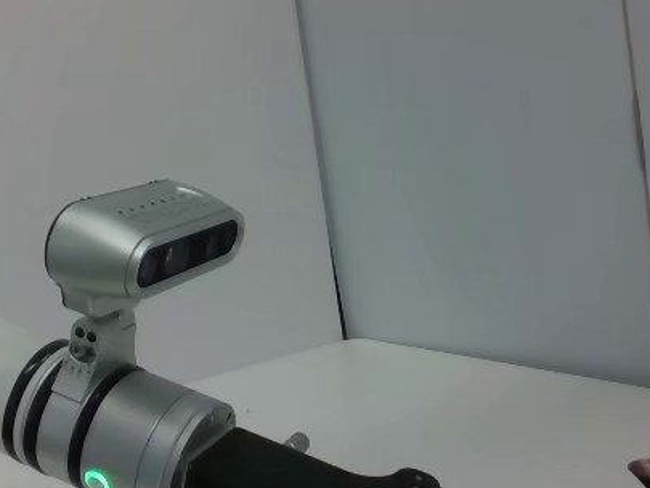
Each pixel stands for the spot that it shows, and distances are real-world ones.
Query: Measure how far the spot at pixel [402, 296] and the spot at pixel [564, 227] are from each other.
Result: 22.8 centimeters.
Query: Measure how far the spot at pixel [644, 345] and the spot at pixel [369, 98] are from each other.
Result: 35.1 centimeters.
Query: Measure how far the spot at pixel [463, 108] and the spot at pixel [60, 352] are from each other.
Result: 49.0 centimeters.
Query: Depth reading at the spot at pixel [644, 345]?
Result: 71.2 centimeters.
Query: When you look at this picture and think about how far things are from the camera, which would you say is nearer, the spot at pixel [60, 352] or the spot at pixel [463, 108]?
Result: The spot at pixel [60, 352].
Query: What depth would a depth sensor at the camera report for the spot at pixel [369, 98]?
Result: 92.2 centimeters.
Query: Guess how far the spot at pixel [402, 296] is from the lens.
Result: 94.4 centimeters.
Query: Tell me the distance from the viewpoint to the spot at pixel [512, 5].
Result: 75.0 centimeters.
